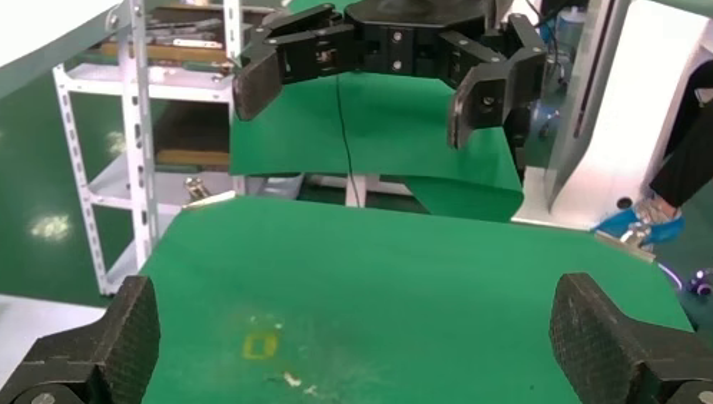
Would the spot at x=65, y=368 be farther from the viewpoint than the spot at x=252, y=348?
no
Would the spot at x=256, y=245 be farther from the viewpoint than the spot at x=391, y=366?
yes
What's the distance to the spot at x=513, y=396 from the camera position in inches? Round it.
21
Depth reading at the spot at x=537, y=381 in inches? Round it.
21
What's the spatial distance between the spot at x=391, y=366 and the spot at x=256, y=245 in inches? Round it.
9
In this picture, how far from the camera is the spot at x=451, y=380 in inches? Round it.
21
